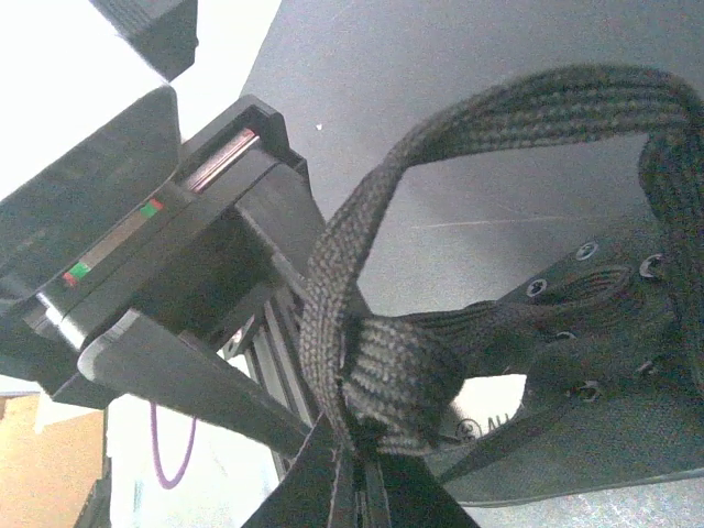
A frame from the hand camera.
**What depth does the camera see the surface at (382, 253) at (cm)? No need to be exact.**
29 cm

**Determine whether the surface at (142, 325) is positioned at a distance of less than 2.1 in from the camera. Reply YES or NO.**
NO

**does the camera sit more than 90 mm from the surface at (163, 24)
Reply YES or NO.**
NO

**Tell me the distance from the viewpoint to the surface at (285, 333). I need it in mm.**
360 mm

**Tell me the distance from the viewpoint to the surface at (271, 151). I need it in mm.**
142 mm

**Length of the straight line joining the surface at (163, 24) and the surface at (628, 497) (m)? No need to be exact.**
0.20 m

